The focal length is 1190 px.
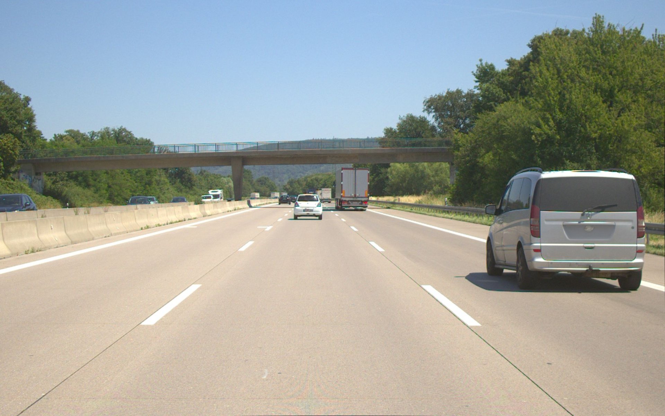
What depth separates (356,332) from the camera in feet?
42.3

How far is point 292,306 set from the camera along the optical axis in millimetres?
15779

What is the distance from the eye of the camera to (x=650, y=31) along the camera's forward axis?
7499cm

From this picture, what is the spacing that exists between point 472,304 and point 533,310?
0.89 meters

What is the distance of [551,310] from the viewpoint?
15.5m

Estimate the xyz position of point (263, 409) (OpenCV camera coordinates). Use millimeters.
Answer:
(-470, 1424, 8289)

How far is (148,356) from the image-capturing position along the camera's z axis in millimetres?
10955

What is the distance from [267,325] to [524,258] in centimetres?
708

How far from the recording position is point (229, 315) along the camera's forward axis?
574 inches

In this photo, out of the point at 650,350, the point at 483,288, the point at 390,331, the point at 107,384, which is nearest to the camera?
the point at 107,384

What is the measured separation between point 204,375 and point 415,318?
503 centimetres

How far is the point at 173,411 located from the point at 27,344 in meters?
4.04

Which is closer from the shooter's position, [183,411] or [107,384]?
[183,411]

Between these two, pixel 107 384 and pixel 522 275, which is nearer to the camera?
pixel 107 384

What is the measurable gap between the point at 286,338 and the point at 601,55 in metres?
67.1

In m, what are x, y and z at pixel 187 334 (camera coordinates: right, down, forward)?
(-1.52, 1.38, 12.64)

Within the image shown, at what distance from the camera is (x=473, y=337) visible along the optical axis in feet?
40.9

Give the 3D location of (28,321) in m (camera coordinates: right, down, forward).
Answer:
(-3.53, 1.37, 13.88)

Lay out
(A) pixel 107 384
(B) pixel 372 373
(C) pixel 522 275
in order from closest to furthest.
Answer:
(A) pixel 107 384, (B) pixel 372 373, (C) pixel 522 275

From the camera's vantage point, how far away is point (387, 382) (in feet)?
31.5

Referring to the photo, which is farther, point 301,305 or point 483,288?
point 483,288

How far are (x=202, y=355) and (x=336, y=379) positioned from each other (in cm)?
176

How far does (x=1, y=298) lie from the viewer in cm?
1680
